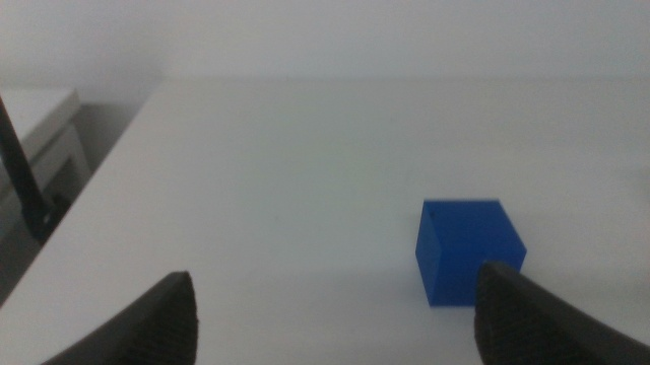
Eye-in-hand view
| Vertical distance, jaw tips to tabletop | 14.0 centimetres. |
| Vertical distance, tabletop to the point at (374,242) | 0.0 centimetres. |
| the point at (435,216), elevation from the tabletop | 5.0 centimetres. |
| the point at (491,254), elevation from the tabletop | 4.7 centimetres. |
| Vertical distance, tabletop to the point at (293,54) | 3.5 centimetres. |
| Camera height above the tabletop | 23.3 centimetres. |
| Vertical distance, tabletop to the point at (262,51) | 3.9 centimetres. |
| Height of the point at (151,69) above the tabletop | 1.6 centimetres. |
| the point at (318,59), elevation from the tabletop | 2.9 centimetres. |
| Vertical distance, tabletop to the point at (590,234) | 0.0 centimetres. |
